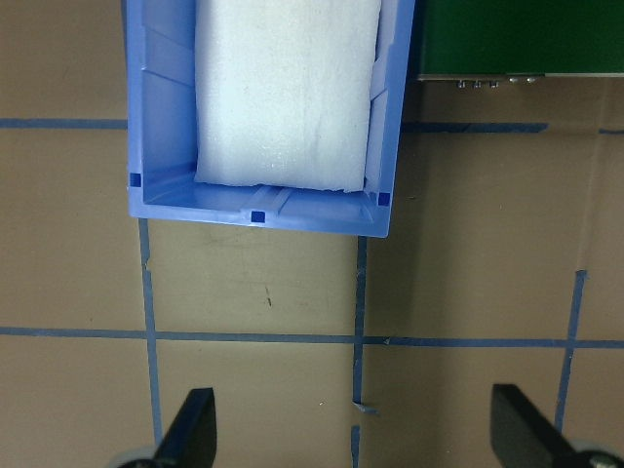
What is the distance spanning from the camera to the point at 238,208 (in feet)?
1.237

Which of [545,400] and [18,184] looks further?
[545,400]

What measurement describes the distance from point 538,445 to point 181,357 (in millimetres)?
475

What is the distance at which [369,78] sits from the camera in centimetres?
42.4

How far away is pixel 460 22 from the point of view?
1.220 feet

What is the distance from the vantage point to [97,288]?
51.2 cm

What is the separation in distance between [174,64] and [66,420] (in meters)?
0.449

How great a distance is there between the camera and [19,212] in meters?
0.494

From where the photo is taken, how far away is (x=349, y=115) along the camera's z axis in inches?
17.03

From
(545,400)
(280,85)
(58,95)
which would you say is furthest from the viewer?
(545,400)

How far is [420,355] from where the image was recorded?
0.520 metres

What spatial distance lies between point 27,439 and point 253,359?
0.309 metres

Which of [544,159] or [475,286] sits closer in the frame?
[544,159]

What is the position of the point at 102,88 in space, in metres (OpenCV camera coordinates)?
(-0.216, -0.151, 0.462)

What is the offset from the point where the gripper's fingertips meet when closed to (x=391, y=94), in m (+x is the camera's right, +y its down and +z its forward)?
(0.043, -0.160, 0.168)

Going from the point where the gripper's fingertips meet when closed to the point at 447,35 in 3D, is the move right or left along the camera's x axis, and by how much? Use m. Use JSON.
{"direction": "right", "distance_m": 0.097}

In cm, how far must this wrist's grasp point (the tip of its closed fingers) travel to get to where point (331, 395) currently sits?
39.7

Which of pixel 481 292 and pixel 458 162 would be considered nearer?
pixel 458 162

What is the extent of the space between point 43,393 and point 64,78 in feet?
1.210

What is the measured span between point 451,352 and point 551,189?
208 mm

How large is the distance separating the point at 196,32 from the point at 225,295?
27.2cm

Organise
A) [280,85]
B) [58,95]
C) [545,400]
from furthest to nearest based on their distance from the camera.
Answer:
[545,400] > [58,95] > [280,85]

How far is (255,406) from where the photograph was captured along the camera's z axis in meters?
0.541

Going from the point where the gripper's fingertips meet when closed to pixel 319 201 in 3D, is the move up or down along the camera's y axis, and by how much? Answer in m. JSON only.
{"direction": "up", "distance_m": 0.090}

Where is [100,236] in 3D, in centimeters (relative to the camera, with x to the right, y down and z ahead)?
(-23.5, 0.1, 49.8)

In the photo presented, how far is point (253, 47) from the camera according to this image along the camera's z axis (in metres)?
0.420

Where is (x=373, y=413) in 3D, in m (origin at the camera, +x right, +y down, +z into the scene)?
(0.071, 0.212, 0.539)
